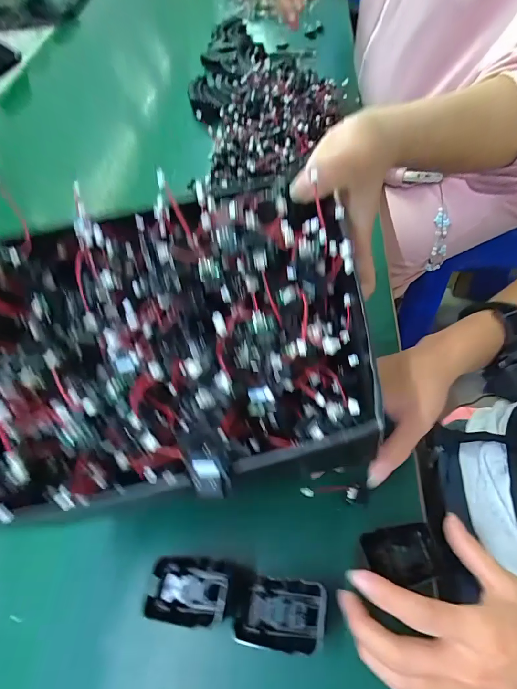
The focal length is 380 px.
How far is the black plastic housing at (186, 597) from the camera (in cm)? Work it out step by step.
Endpoints: (145, 596), (228, 596)
Actual size ≈ 6.2 cm
Size in pixels = 228 − 145 = 83 px
Distance = focal length × actual size ÷ size in pixels = 380 × 6.2 ÷ 83 = 28.4 cm
